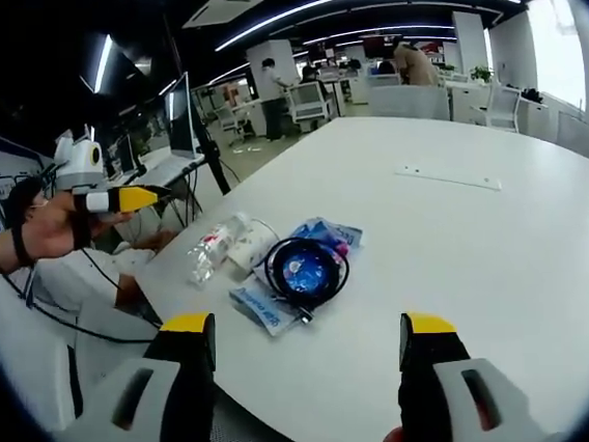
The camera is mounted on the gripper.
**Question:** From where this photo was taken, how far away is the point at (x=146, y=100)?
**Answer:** 381.4cm

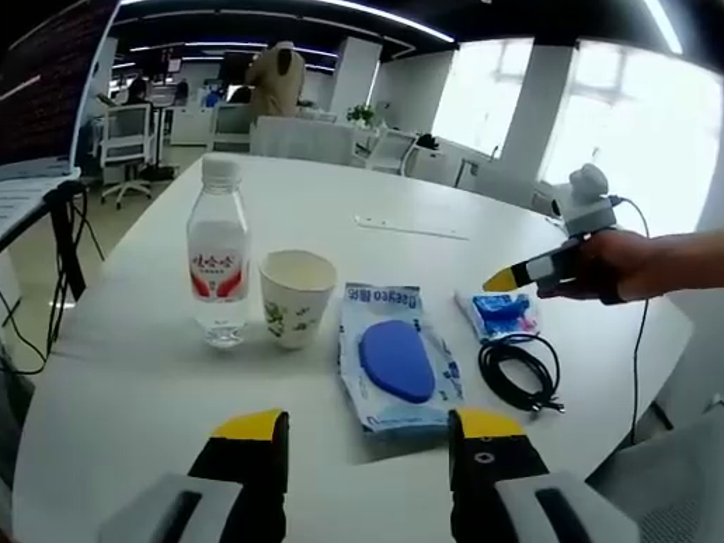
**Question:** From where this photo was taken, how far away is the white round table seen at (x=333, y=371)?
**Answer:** 27.5cm

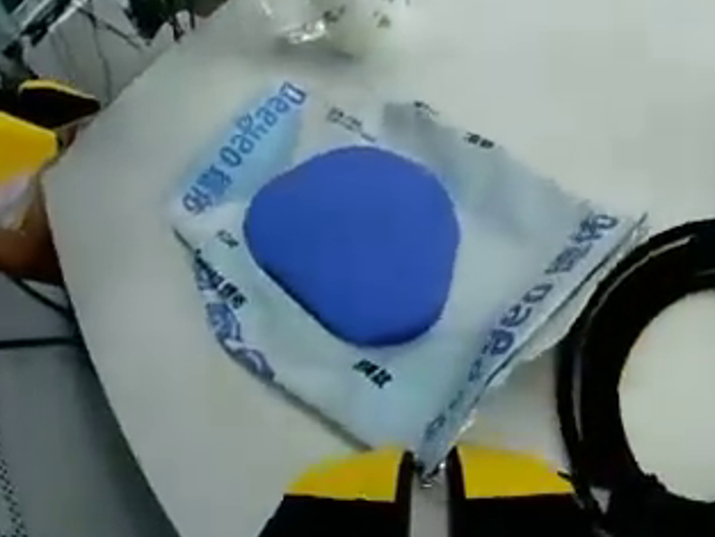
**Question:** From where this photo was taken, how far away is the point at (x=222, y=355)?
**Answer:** 20.0cm

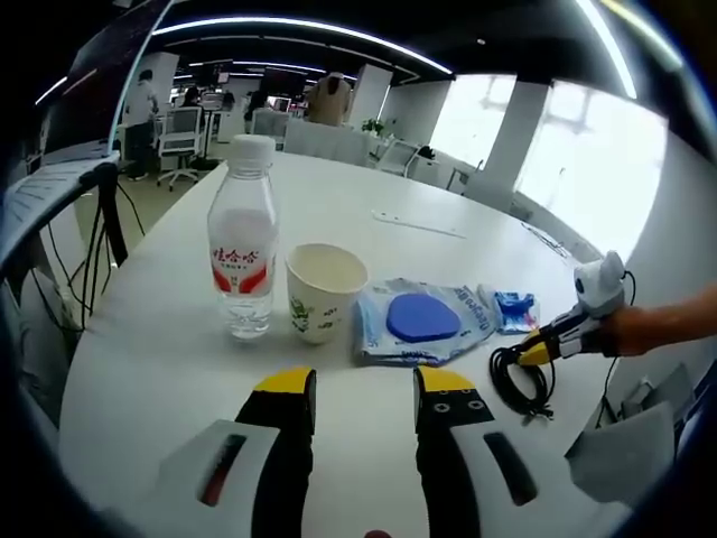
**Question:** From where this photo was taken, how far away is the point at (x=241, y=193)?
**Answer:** 13.2cm

